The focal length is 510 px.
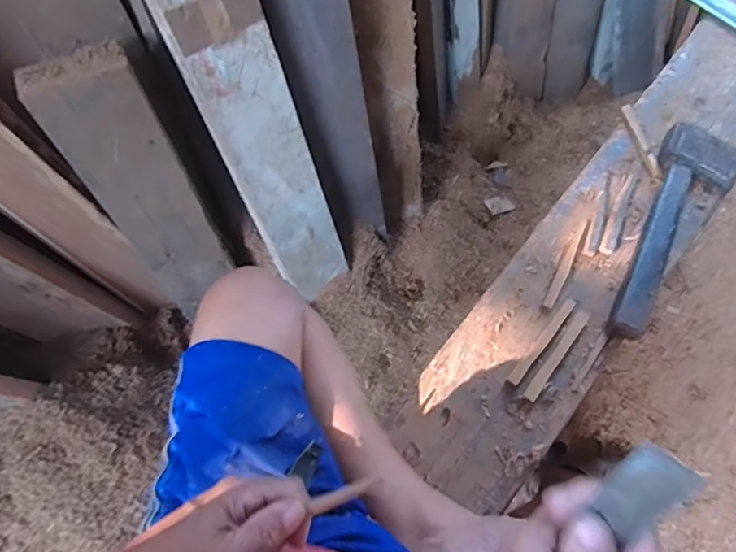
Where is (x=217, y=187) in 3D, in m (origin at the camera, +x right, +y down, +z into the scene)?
(-0.258, -0.155, 0.916)

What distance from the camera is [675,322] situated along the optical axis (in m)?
1.224

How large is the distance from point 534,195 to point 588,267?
622mm

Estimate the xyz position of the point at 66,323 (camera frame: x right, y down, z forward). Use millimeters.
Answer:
(-509, 81, 919)

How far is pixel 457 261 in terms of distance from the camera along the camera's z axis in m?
1.149

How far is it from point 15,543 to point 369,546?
0.728 meters

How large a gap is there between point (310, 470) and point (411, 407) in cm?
16.2

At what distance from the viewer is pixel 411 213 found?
117.8cm

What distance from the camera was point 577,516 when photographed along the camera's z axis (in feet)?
0.764

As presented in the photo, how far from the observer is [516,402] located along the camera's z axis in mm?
628

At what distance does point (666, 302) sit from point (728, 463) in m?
0.390

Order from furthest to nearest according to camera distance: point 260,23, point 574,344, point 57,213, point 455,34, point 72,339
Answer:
point 455,34 → point 72,339 → point 57,213 → point 260,23 → point 574,344

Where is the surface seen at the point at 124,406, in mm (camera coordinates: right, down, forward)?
(-415, 223, 922)

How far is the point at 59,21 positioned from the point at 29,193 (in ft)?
0.804

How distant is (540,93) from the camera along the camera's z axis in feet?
4.321

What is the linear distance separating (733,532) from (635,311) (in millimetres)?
825

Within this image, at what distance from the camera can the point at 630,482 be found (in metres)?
0.227

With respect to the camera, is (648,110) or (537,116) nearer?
(648,110)

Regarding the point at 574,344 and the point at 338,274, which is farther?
the point at 338,274

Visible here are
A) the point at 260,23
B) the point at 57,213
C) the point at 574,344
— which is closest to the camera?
the point at 574,344

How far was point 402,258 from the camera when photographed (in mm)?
1206

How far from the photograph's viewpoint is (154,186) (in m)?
0.773

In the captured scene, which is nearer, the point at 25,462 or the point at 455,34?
the point at 25,462
